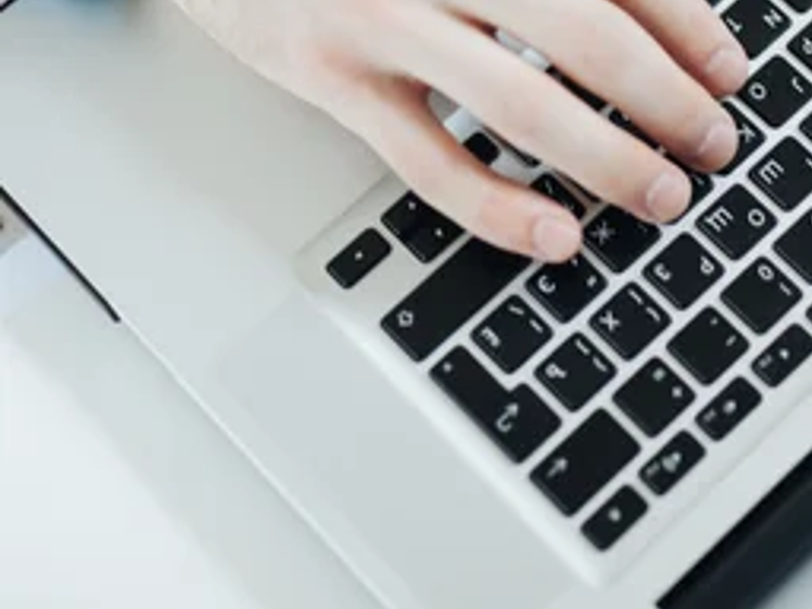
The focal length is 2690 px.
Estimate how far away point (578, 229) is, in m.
0.658
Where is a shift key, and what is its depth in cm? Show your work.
Position in the image: (451, 296)
Edges: (398, 340), (518, 255)
Span in pixels = √((518 − 398)² + (340 − 255)²) = 147 px
Physical span ≈ 3.6 cm
Distance = focal length × physical span / span in pixels = 2690 × 3.6 / 147 = 65.9 cm
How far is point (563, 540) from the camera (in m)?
0.640
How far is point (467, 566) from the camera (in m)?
0.640
